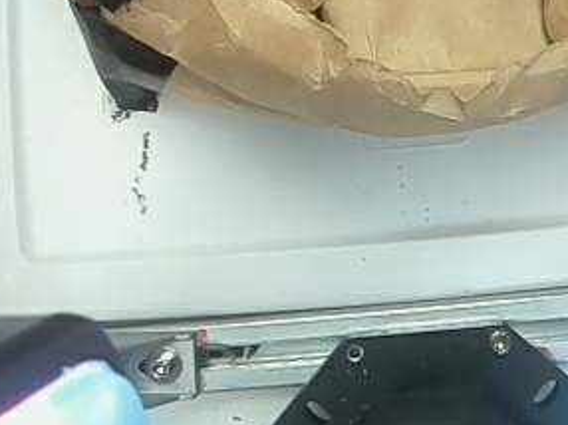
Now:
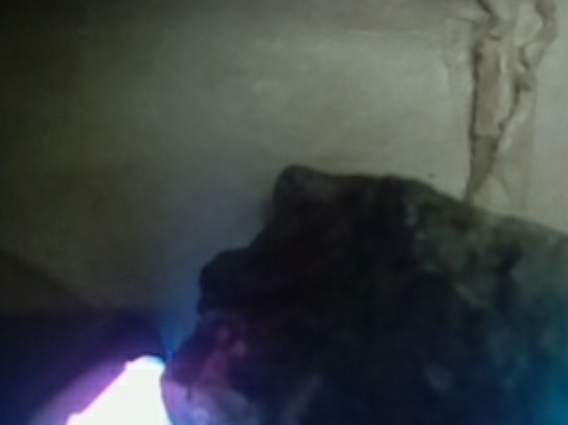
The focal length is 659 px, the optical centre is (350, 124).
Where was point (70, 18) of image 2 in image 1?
out of view
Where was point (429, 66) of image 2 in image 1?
out of view
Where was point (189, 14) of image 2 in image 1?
out of view
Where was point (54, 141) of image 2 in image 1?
out of view
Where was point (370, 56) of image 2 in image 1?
out of view
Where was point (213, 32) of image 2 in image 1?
out of view
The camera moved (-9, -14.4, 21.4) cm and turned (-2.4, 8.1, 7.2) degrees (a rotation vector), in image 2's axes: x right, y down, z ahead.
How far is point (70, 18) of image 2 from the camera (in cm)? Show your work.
Same point in image 1: out of view, so can't triangulate
Depth: about 6.5 cm
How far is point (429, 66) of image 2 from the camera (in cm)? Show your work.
Same point in image 1: out of view, so can't triangulate
Depth: about 7.0 cm
